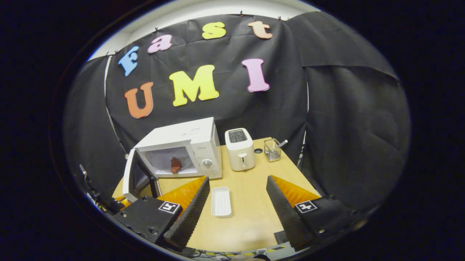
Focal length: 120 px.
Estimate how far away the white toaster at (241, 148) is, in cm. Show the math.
True size ≈ 11.5 cm
Edges: (227, 151), (253, 146)
Size in pixels = √((253 - 227)² + (151 - 146)²) = 26 px
Distance from the camera = focal length × true size / size in pixels = 120 × 11.5 / 26 = 53.1 cm
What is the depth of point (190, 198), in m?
0.088
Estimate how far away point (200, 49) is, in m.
0.643
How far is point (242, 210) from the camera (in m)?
0.337
